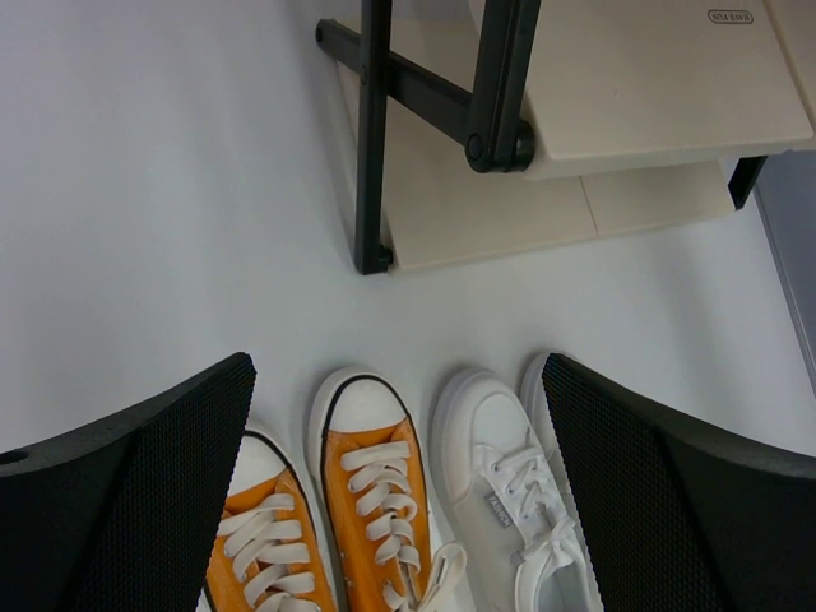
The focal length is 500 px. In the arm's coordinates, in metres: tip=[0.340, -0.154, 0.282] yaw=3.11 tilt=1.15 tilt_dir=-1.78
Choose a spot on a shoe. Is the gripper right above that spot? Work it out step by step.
Shoe: at (361, 443)
Going straight down, the gripper lands at: (278, 407)
Gap right in the image ≈ 0.055 m
Gap up in the image ≈ -0.027 m
Image right, in the arm's axes = (cos(yaw), sin(yaw)) = (cos(3.11), sin(3.11)) = (-1.000, 0.032)
Image up, in the arm's axes = (-sin(yaw), cos(yaw)) = (-0.032, -1.000)
Move = gap right × image right + gap up × image up = 0.055 × (-1.000, 0.032) + (-0.027) × (-0.032, -1.000) = (-0.054, 0.029) m
Goal = tip + move = (0.340, -0.154) + (-0.054, 0.029) = (0.286, -0.125) m
Distance to move = √((-0.054)² + 0.029²) = 0.061 m
Lined up (within 0.02 m)? 0.061 ≥ 0.02, so no
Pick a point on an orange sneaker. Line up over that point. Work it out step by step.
Orange sneaker: at (264, 568)
Going straight down, the gripper lands at: (278, 407)
Gap right in the image ≈ -0.010 m
Gap up in the image ≈ -0.105 m
Image right, in the arm's axes = (cos(yaw), sin(yaw)) = (cos(3.11), sin(3.11)) = (-1.000, 0.032)
Image up, in the arm's axes = (-sin(yaw), cos(yaw)) = (-0.032, -1.000)
Move = gap right × image right + gap up × image up = -0.010 × (-1.000, 0.032) + (-0.105) × (-0.032, -1.000) = (0.013, 0.105) m
Goal = tip + move = (0.340, -0.154) + (0.013, 0.105) = (0.353, -0.049) m
Distance to move = √(0.013² + 0.105²) = 0.106 m
Already lined up (within 0.02 m)? 0.106 ≥ 0.02, so no
